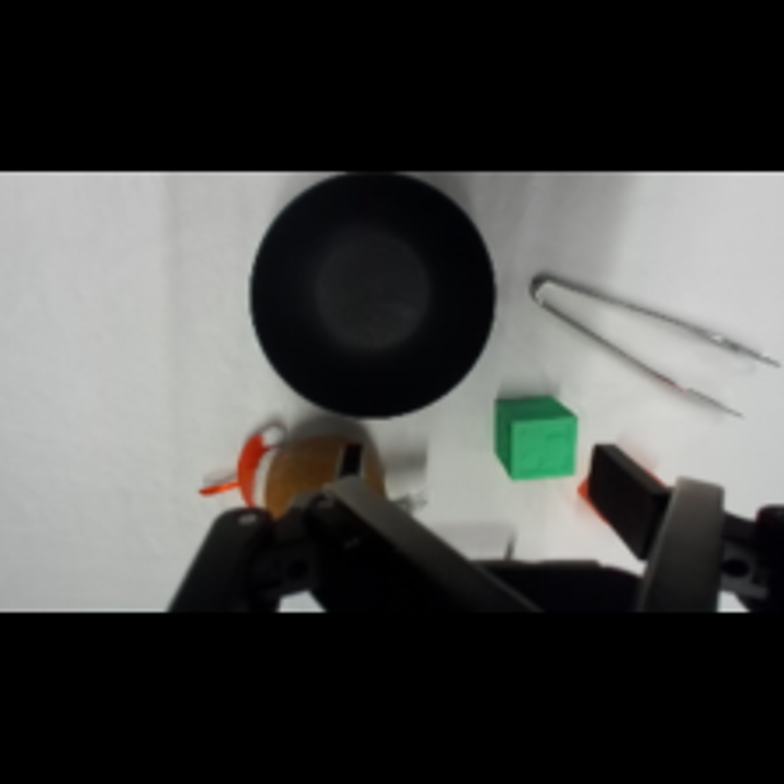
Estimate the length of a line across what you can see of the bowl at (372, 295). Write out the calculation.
Real size ≈ 17.8 cm
Edges: (250, 297), (495, 297)
Size in pixels = 495 - 250 = 245 px
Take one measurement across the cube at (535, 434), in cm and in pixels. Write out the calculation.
Real size ≈ 7.3 cm
Edges: (535, 397), (535, 477)
Size in pixels = 477 - 397 = 80 px
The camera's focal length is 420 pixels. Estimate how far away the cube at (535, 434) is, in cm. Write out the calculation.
Distance from the camera = focal length * real size / size in pixels = 420 * 7.3 / 80 = 38.3 cm
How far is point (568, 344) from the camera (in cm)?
38.6
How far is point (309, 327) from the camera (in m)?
0.353
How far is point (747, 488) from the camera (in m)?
0.447
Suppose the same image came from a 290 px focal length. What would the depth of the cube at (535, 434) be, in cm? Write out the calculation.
Distance from the camera = focal length * real size / size in pixels = 290 * 7.3 / 80 = 26.5 cm
